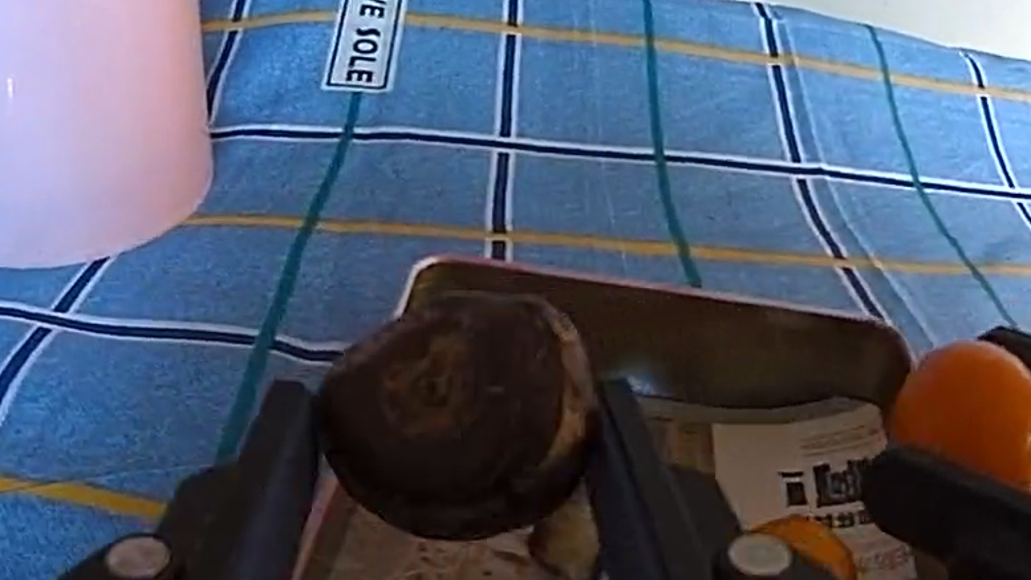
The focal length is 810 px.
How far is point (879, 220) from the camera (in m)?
0.365
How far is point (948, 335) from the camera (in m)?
0.283
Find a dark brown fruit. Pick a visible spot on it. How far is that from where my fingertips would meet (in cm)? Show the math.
Where the fingertips would meet: at (446, 409), depth: about 13.1 cm
Dark brown fruit: at (459, 433), depth: about 10.4 cm
Forward = object depth - fingertip depth = 10.4 - 13.1 = -2.7 cm
Right of the fingertips: about 0.2 cm
Down from the fingertips: about -0.4 cm
Total distance = sqrt(forward^2 + right^2 + down^2) = sqrt((-2.7)^2 + 0.2^2 + (-0.4)^2) = 2.7 cm
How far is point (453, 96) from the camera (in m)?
0.412
